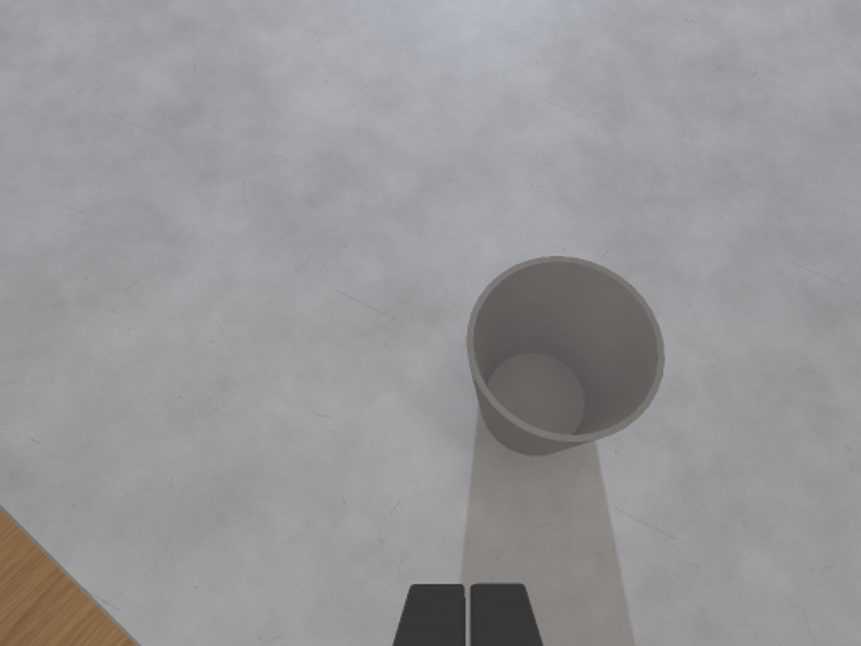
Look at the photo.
I want to touch the cup at (561, 355). How should I move, in my own frame?

Move the gripper 0.054 metres to the right, 0.003 metres up and 0.264 metres forward.

Ignoring left-right and up-down, how far ahead of the fingers along the tool axis is the point at (238, 638)?

Approximately 0.190 metres.

Do we move right or left to line up with the point at (350, 628)?

That's left.

How far ahead of the fingertips, along the gripper's axis, is the point at (350, 628)?

Close to 0.195 metres.

the move, not forward, that aims the claw at the point at (238, 638)?

The move is 0.109 metres to the left and 0.122 metres down.

